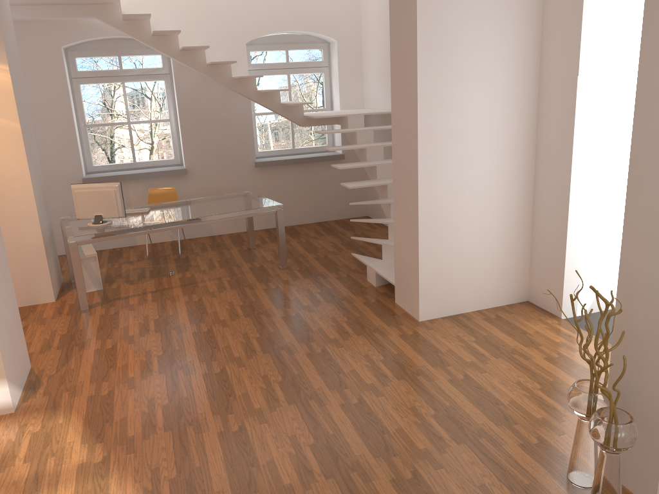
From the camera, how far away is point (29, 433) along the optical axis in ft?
11.9

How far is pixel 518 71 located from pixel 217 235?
4.93m

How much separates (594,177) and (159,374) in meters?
3.77

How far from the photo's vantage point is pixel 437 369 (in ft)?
13.6

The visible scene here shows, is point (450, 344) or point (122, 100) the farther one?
point (122, 100)

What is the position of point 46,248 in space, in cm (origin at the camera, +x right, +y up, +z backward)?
(-290, -2, -586)

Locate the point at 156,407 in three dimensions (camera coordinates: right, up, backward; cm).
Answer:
(-117, -108, -384)

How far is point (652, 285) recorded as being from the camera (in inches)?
101

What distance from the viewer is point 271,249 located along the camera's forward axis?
7358mm

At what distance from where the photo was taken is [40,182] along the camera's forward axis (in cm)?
602

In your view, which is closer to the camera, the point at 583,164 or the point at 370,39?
the point at 583,164

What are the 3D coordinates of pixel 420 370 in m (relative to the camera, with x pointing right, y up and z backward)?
(0.66, -0.90, -4.14)

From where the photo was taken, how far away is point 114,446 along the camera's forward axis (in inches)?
136

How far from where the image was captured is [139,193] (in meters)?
7.75

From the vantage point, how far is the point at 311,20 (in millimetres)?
7896

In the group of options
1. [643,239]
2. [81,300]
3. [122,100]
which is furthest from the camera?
[122,100]

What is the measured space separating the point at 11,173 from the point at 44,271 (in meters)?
1.02

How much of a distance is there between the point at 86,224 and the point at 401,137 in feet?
11.2

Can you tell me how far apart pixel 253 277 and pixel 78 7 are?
362cm

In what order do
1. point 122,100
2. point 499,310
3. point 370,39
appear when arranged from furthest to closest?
point 122,100, point 370,39, point 499,310

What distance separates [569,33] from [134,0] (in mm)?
5315

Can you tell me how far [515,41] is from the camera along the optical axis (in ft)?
15.1

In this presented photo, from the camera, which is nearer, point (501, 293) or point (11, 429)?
point (11, 429)
